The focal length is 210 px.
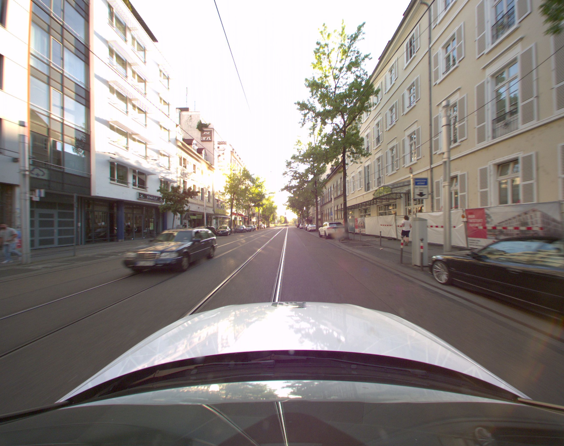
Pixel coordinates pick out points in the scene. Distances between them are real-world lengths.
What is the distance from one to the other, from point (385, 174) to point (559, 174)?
13.1 metres

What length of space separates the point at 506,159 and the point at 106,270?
53.1ft

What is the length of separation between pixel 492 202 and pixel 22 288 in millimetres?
16731

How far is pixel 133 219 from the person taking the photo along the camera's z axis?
2074 cm

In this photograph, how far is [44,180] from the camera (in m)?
12.3

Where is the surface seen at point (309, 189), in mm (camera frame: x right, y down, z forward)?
(3948, -5282, 34687)

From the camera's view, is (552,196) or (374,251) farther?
(374,251)

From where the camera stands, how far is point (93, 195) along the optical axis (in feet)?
49.9

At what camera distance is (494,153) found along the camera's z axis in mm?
9342

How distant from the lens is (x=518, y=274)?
11.8ft

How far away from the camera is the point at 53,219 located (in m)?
15.8

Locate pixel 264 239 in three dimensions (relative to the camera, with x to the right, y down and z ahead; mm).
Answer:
(-2187, 1719, 21399)

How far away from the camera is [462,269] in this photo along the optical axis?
4.71 metres

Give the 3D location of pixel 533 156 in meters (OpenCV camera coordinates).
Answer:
(9.14, -2.38, 7.80)

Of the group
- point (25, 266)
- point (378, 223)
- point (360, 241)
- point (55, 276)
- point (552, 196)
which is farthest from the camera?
point (378, 223)

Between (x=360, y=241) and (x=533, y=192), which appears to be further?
(x=360, y=241)

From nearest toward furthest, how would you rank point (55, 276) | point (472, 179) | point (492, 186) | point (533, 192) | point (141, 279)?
point (141, 279), point (55, 276), point (533, 192), point (492, 186), point (472, 179)

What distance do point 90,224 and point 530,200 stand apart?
25.7m

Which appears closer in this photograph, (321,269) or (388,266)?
(321,269)

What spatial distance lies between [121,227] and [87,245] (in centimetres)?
310

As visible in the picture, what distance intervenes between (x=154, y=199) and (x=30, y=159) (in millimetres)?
12761

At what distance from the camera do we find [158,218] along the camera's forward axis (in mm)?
25328

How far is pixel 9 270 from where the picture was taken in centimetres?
773
